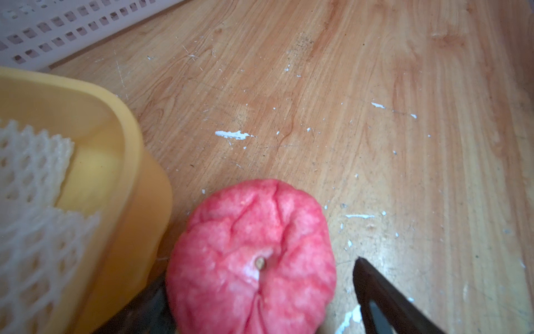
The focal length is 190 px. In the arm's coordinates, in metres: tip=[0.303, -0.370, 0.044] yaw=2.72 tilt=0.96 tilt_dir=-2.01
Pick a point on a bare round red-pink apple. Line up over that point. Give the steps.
Bare round red-pink apple: pixel (251, 270)
Spot straight below the gripper: (270, 267)
Error right in the picture ≈ -0.008 m
Error up in the picture ≈ -0.001 m
Picture right, in the arm's axes = (cos(yaw), sin(yaw)) = (cos(2.72), sin(2.72)) = (-0.912, 0.409)
Picture up, in the arm's axes = (-sin(yaw), cos(yaw)) = (-0.409, -0.912)
Move = error right × picture right + error up × picture up = -0.008 × (-0.912, 0.409) + (-0.001) × (-0.409, -0.912) = (0.008, -0.002) m
Target = tip + move = (0.303, -0.370) + (0.008, -0.002) = (0.311, -0.372) m
Length of the move = √(0.008² + (-0.002)²) = 0.008 m
Lined up already (within 0.02 m)? 0.008 < 0.02, so yes
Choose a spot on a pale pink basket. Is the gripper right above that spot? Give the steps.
Pale pink basket: pixel (76, 19)
Spot straight below the gripper: (270, 267)
Error right in the picture ≈ -0.172 m
Error up in the picture ≈ 0.181 m
Picture right, in the arm's axes = (cos(yaw), sin(yaw)) = (cos(2.72), sin(2.72)) = (-0.912, 0.409)
Picture up, in the arm's axes = (-sin(yaw), cos(yaw)) = (-0.409, -0.912)
Move = error right × picture right + error up × picture up = -0.172 × (-0.912, 0.409) + 0.181 × (-0.409, -0.912) = (0.083, -0.235) m
Target = tip + move = (0.303, -0.370) + (0.083, -0.235) = (0.386, -0.605) m
Length of the move = √(0.083² + (-0.235)²) = 0.249 m
Lined up (within 0.02 m)? 0.249 ≥ 0.02, so no
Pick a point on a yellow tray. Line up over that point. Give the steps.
Yellow tray: pixel (103, 189)
Spot straight below the gripper: (270, 267)
Error right in the picture ≈ -0.118 m
Error up in the picture ≈ 0.045 m
Picture right, in the arm's axes = (cos(yaw), sin(yaw)) = (cos(2.72), sin(2.72)) = (-0.912, 0.409)
Picture up, in the arm's axes = (-sin(yaw), cos(yaw)) = (-0.409, -0.912)
Move = error right × picture right + error up × picture up = -0.118 × (-0.912, 0.409) + 0.045 × (-0.409, -0.912) = (0.089, -0.089) m
Target = tip + move = (0.303, -0.370) + (0.089, -0.089) = (0.392, -0.459) m
Length of the move = √(0.089² + (-0.089)²) = 0.126 m
Lined up already (within 0.02 m)? 0.126 ≥ 0.02, so no
